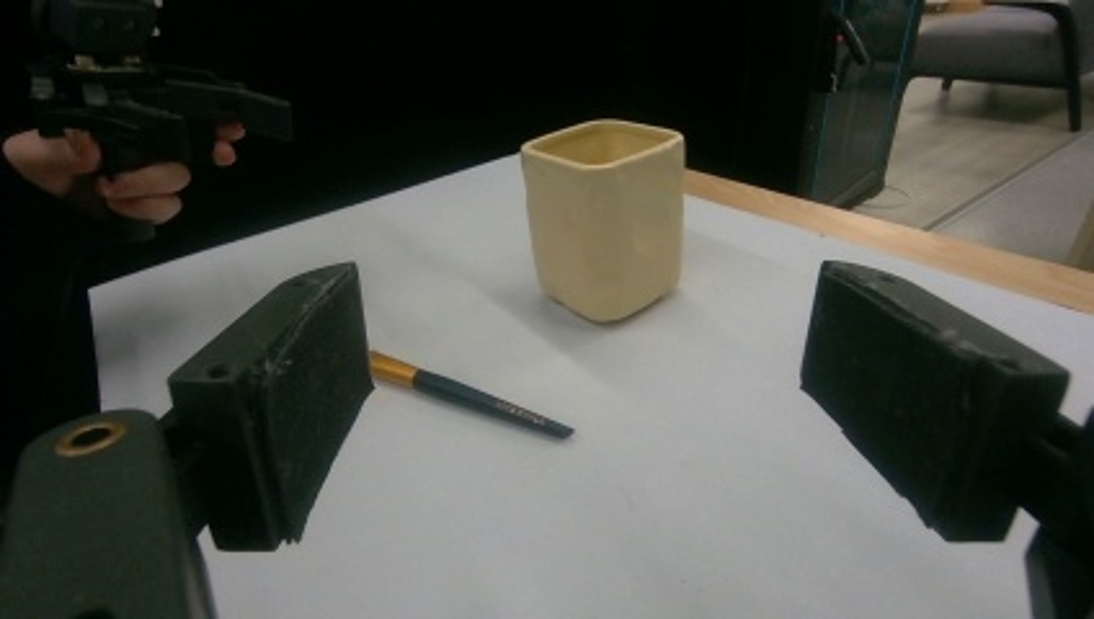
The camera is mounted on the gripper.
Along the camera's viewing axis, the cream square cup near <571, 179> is 0.321m out.
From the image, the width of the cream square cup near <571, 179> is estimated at 0.098m.
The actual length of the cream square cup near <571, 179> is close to 0.142m.
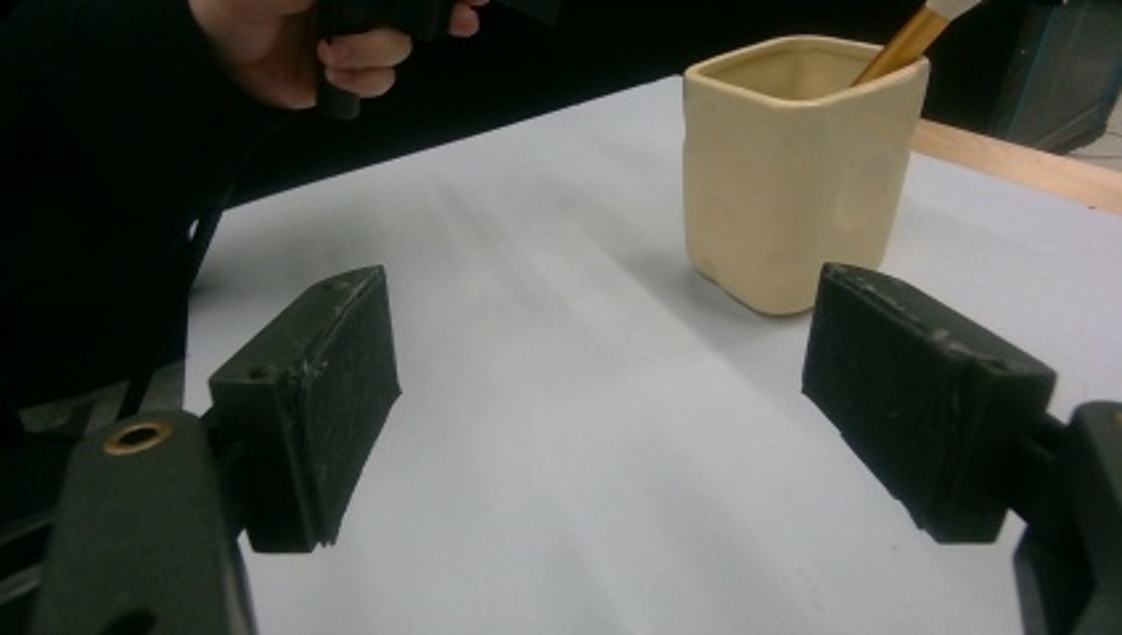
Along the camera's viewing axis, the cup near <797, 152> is 0.230m out.
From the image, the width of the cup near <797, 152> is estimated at 0.100m.
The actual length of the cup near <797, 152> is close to 0.140m.
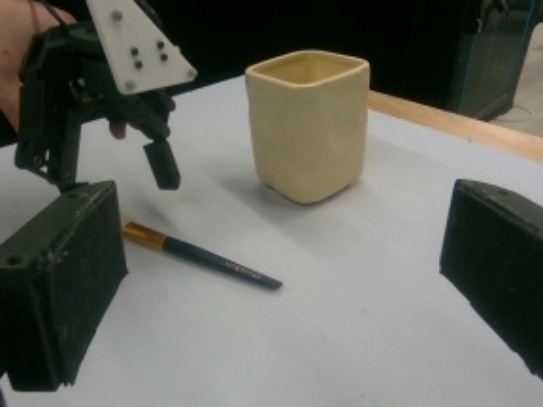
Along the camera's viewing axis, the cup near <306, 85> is 0.298m out.
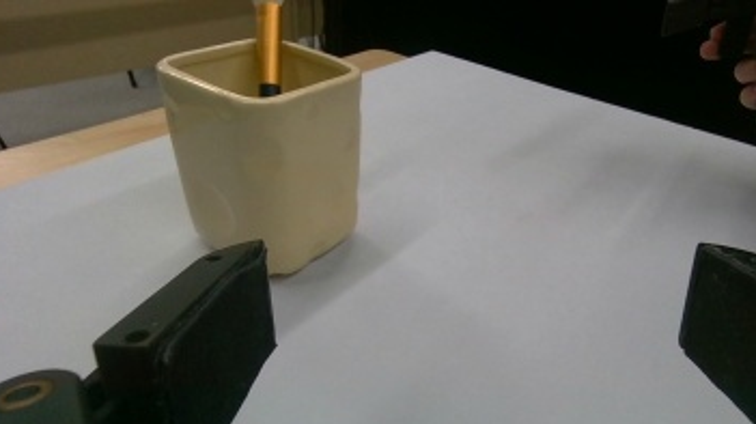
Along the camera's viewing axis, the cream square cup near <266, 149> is 0.220m out.
